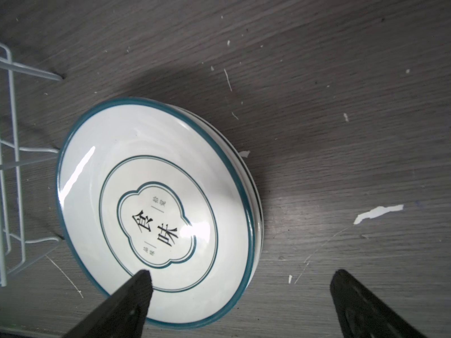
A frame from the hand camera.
The white plate at (154, 208): how wide?
[A] 17.3 cm
[B] 6.9 cm
[C] 10.9 cm
=> [A] 17.3 cm
